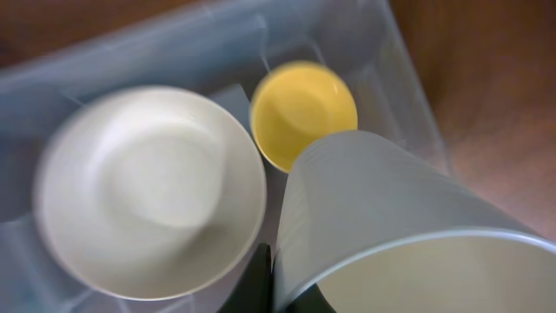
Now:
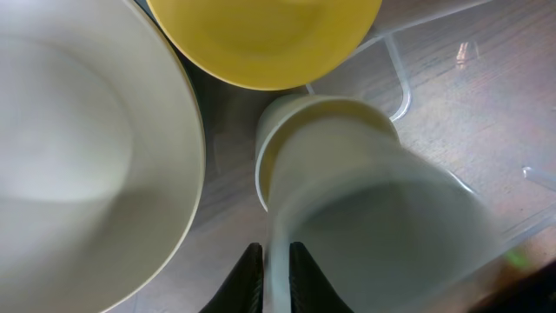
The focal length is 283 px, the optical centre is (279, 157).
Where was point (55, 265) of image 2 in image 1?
[159, 266]
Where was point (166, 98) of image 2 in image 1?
[246, 174]
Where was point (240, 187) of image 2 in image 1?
[268, 237]
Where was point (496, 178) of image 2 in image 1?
hidden
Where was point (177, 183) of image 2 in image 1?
[243, 221]
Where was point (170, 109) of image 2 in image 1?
[247, 180]
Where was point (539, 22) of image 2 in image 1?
[448, 155]
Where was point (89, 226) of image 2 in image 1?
[181, 245]
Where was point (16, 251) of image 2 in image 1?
[140, 254]
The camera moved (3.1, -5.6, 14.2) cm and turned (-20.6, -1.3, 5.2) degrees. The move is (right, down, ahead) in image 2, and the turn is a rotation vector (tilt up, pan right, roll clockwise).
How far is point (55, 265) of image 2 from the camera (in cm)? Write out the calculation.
Match in image 1: (159, 266)
Lens distortion: small
Corrected for the turn = (159, 266) rotated by (20.6, 1.3, -5.2) degrees = (180, 168)
Parallax in x = 180 − 55 = 125 px
Pixels from centre = 180 − 279 = -99 px
Depth = (focal length × move right − pixels from centre × move ahead) ÷ parallax = (283 × 3.1 − (-99) × 14.2) ÷ 125 = (877.3 − (-1405.8)) ÷ 125 = 2283.1 ÷ 125 = 18.3 cm
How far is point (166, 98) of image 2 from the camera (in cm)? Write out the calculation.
Match in image 1: (246, 174)
Lens distortion: small
Corrected for the turn = (246, 174) rotated by (20.6, 1.3, -5.2) degrees = (248, 73)
Parallax in x = 248 − 166 = 82 px
Pixels from centre = 248 − 279 = -31 px
Depth = (focal length × move right − pixels from centre × move ahead) ÷ parallax = (283 × 3.1 − (-31) × 14.2) ÷ 82 = (877.3 − (-440.2)) ÷ 82 = 1317.5 ÷ 82 = 16.1 cm
